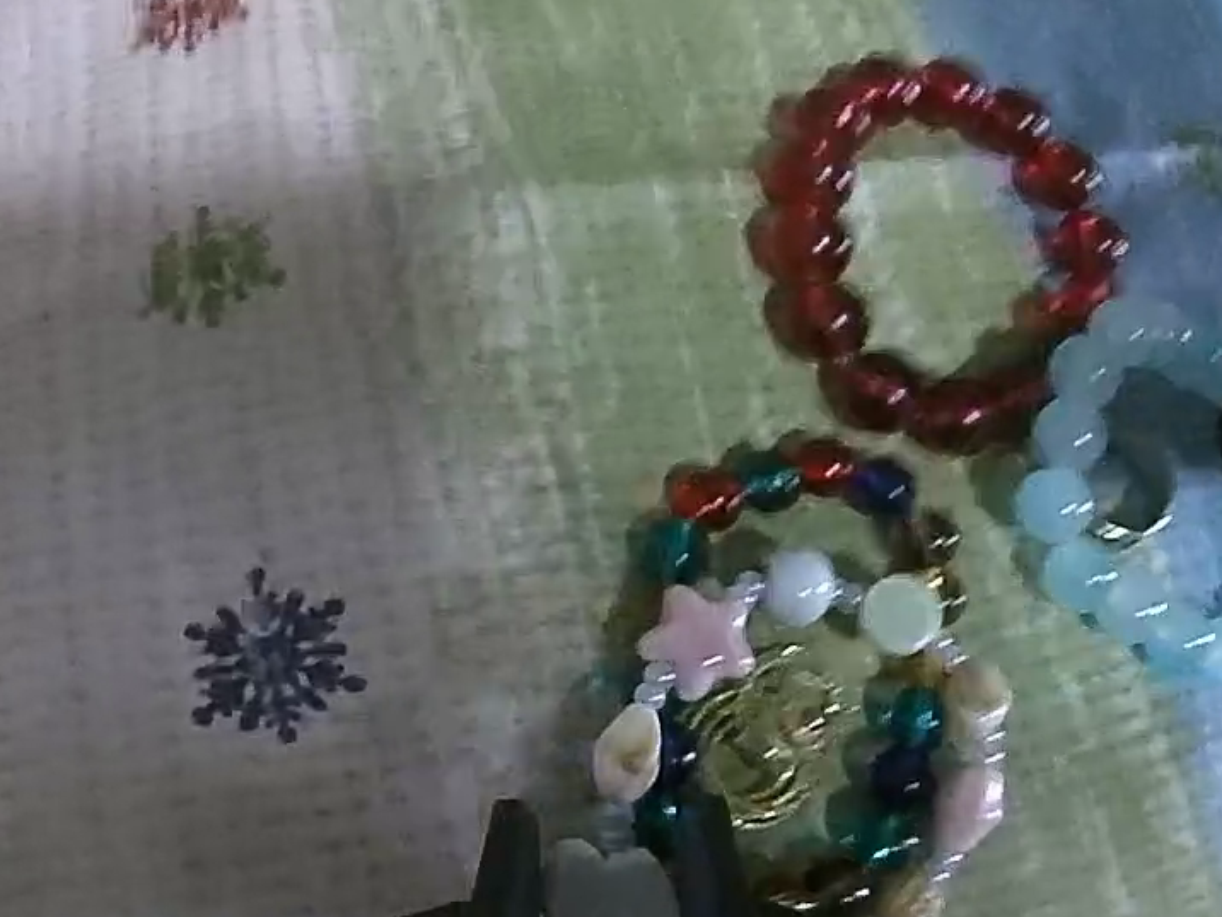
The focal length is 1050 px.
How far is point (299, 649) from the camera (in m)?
0.131
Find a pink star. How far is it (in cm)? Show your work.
Pixel: (705, 629)
Endpoints: (676, 693), (725, 596)
Size in pixels = √((725 - 676)² + (693 - 596)²) = 109 px
True size ≈ 1.4 cm
Depth = focal length × true size / size in pixels = 1050 × 1.4 / 109 = 13.5 cm
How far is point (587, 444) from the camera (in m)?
0.145
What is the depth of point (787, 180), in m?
0.160
